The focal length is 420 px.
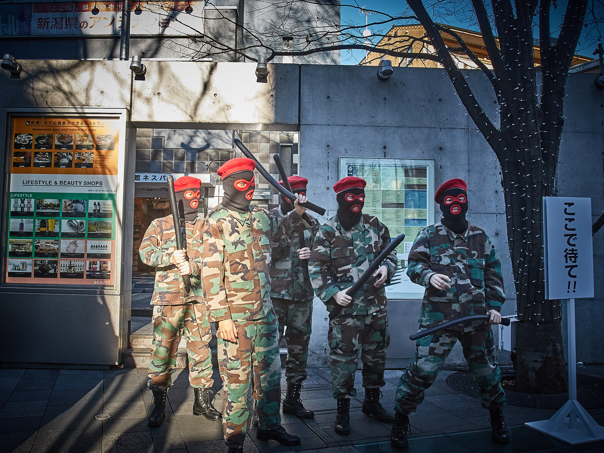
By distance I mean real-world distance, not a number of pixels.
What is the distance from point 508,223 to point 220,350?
3753mm

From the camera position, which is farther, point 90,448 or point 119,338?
point 119,338

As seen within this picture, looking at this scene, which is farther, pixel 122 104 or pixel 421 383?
pixel 122 104

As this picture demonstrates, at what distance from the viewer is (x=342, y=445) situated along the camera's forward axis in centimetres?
339

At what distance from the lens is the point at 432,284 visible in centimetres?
345

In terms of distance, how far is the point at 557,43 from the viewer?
495 centimetres

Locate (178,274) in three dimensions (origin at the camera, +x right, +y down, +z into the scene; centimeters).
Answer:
(-124, 48, 415)

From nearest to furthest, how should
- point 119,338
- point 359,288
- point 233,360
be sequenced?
1. point 233,360
2. point 359,288
3. point 119,338

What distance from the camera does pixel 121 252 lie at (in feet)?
18.7

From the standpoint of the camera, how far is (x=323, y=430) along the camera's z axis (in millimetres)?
3700

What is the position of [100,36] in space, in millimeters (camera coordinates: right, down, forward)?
(-5641, -5321, 11627)

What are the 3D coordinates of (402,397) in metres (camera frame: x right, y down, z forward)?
(0.82, 1.39, 3.41)

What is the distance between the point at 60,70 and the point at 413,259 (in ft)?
17.8

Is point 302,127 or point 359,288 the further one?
point 302,127

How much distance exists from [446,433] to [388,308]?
219cm

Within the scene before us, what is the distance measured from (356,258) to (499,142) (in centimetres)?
247

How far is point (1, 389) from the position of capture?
4.64 meters

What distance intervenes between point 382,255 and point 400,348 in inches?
105

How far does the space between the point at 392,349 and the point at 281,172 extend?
3.10 meters

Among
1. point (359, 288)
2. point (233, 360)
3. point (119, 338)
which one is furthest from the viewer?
point (119, 338)

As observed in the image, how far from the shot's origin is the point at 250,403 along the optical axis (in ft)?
14.5

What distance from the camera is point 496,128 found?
18.0 feet

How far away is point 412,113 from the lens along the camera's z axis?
6043 millimetres
